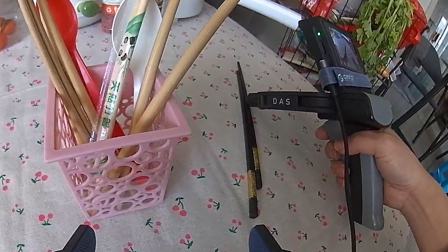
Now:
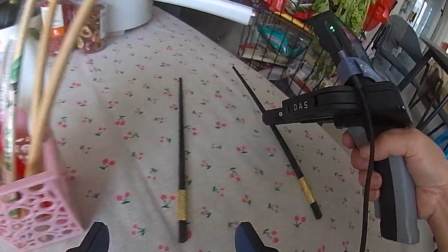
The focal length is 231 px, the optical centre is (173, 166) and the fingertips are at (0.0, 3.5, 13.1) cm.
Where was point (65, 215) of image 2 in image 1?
[160, 180]
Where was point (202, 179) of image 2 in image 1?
[265, 163]
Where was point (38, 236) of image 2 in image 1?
[118, 202]
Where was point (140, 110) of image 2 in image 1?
[204, 94]
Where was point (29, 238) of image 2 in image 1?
[108, 204]
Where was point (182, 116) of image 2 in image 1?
[244, 104]
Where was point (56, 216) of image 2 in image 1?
[151, 181]
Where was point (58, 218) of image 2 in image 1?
[151, 183]
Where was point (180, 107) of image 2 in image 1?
[241, 96]
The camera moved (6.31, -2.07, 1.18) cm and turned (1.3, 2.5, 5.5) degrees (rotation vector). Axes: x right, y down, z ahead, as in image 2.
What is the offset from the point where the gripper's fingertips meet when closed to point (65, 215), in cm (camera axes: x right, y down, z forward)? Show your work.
In image 1: (160, 180)
Lens distortion: too large to triangulate
Depth by eye ≈ 15.3 cm
Right of the camera ≈ -7.9 cm
Down from the camera ≈ 3.6 cm
From the fingertips = (right, down, depth) − fingertips = (-7.9, 3.6, 15.3) − (0.0, 3.5, 13.1) = (-7.9, 0.1, 2.2) cm
If I closed now, would that point be between the fingertips? no
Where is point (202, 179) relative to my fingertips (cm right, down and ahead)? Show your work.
In image 1: (265, 163)
Lens distortion: too large to triangulate
Depth by eye ≈ 24.1 cm
Right of the camera = (x − centre x) × depth ÷ focal length = (202 − 173) × 24.1 ÷ 231 = 3.0 cm
Down from the camera = (y − centre y) × depth ÷ focal length = (179 − 166) × 24.1 ÷ 231 = 1.4 cm
From the fingertips = (right, down, depth) − fingertips = (3.0, 1.4, 24.1) − (0.0, 3.5, 13.1) = (3.0, -2.1, 11.0) cm
If I closed now, would that point be between the fingertips? no
